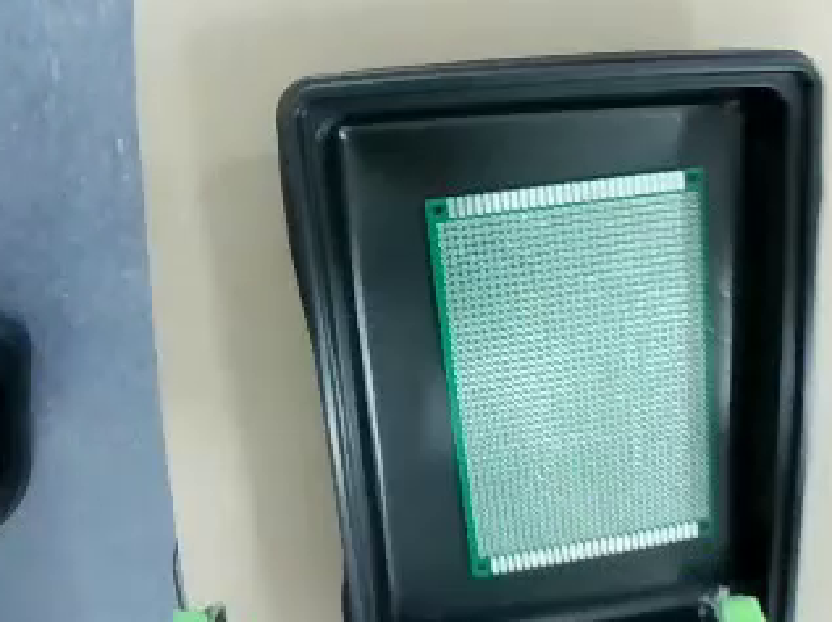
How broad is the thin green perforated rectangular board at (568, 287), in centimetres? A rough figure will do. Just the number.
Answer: 8
